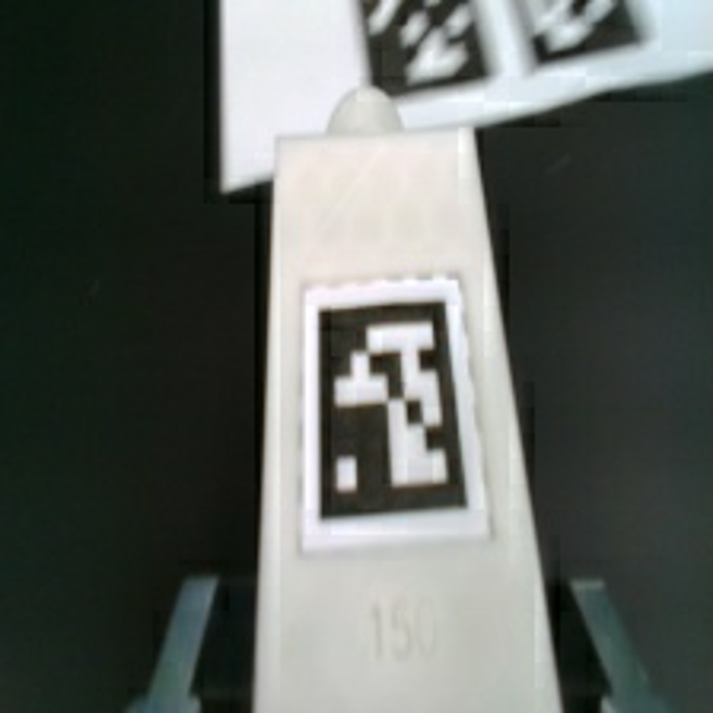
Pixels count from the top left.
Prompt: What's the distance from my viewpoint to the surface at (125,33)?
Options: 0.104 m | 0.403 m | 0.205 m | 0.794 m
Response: 0.205 m

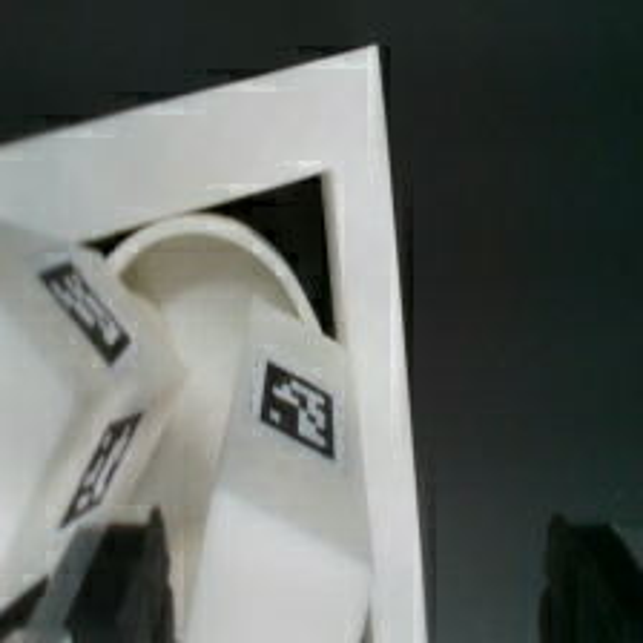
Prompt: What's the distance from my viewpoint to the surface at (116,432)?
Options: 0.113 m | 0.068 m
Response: 0.113 m

